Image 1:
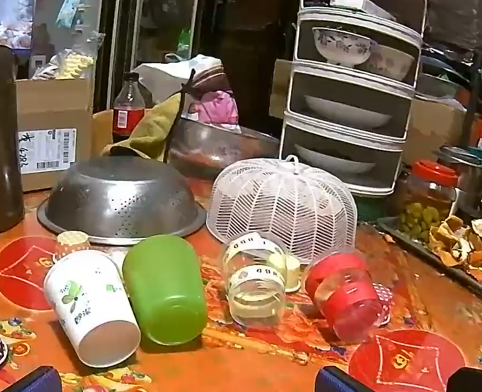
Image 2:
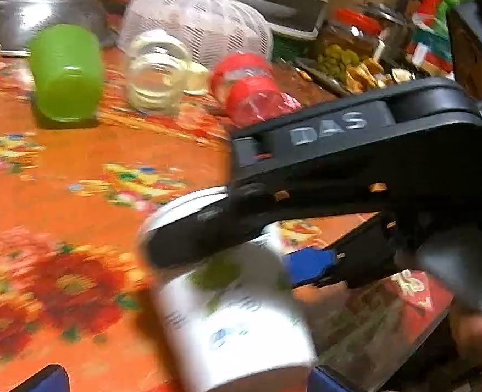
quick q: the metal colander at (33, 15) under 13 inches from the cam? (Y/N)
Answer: N
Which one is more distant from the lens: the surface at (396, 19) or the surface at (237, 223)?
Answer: The surface at (396, 19)
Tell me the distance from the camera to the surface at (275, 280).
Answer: 6.2 inches
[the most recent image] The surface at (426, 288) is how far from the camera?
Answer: 11.8 inches
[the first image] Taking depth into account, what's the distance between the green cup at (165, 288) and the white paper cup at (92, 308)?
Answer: 2.5 inches
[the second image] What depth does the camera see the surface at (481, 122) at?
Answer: 4.1 inches
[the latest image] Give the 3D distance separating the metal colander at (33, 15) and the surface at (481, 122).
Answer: 20.4 inches
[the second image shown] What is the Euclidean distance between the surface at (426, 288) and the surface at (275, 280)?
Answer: 7.8 inches
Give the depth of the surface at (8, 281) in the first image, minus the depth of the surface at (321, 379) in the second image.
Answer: 9.9 inches
